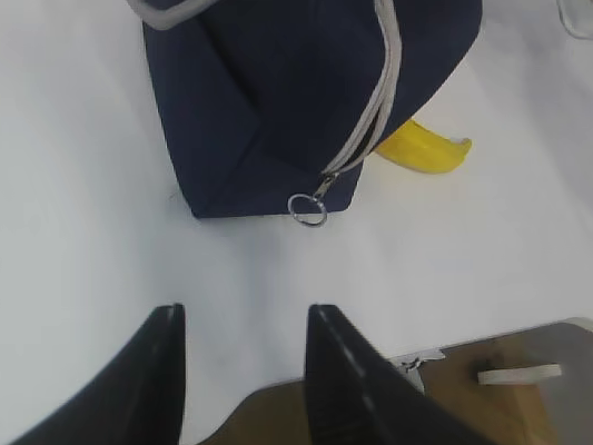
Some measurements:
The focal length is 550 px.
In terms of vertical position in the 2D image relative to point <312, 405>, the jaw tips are further up.
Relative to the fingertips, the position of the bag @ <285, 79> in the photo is higher.
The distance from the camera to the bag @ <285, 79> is 0.30m.
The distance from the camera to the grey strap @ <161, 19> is 0.34m.
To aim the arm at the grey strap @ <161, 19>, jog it 0.05m left and 0.06m up.
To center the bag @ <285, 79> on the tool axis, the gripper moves 0.02m right and 0.03m up.
